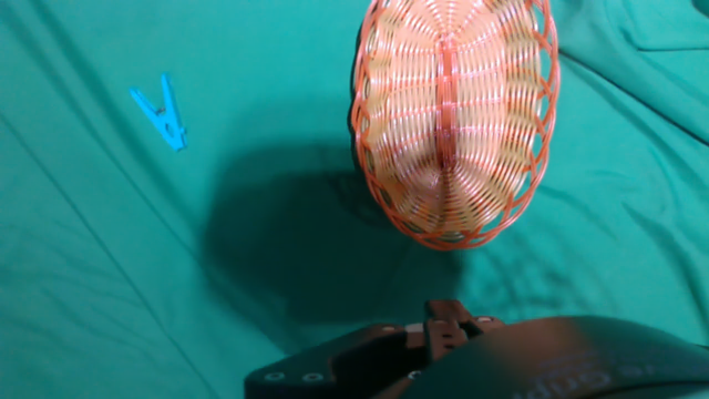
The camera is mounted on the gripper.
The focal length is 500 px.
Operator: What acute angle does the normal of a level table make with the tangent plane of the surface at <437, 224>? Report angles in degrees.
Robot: 37°
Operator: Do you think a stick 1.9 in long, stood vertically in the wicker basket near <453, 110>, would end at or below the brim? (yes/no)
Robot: no
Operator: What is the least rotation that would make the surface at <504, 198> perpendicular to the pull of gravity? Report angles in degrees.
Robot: 50°
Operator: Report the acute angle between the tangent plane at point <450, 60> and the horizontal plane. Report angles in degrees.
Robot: 2°
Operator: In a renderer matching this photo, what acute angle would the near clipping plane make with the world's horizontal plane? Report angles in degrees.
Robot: 16°
